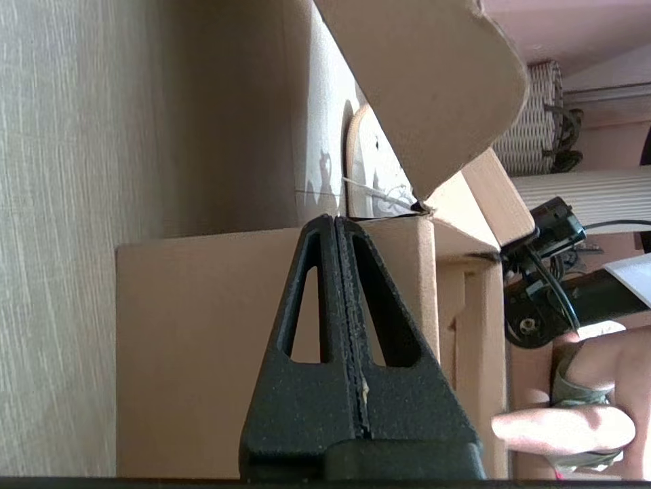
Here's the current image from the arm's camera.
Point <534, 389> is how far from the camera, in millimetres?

Point <534, 389> sits about 1465 millimetres away.

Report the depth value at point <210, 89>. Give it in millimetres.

It's roughly 258 millimetres from the lens.

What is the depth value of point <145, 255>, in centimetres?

Looks like 16.6 centimetres.

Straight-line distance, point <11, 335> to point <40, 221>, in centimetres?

It comes to 3.8 centimetres.

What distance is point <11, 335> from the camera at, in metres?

About 0.124 metres from the camera.

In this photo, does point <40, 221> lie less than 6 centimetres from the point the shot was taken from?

No.

